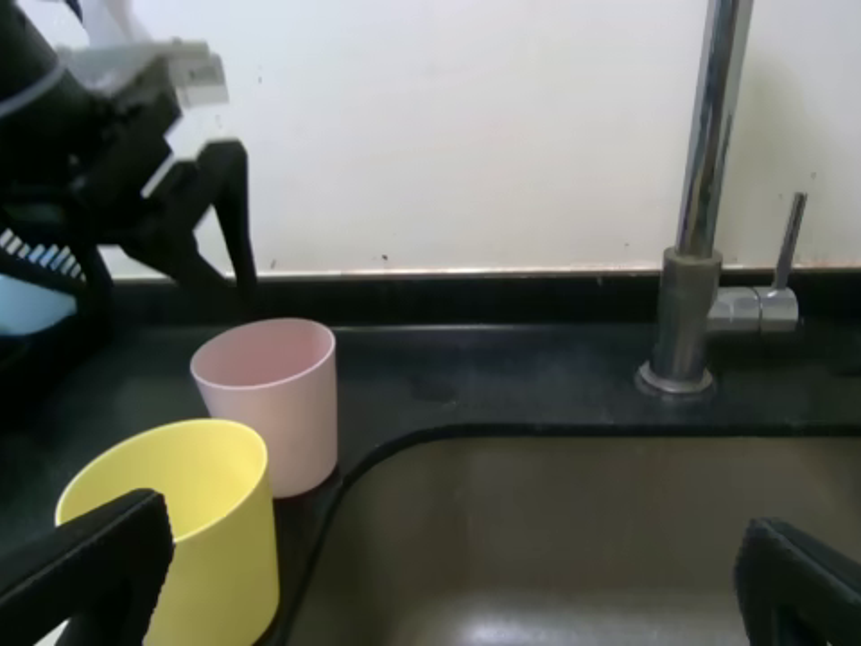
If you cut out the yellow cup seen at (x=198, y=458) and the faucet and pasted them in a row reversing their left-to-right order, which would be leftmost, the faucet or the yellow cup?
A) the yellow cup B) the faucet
B
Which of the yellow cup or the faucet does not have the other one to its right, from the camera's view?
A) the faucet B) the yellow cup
A
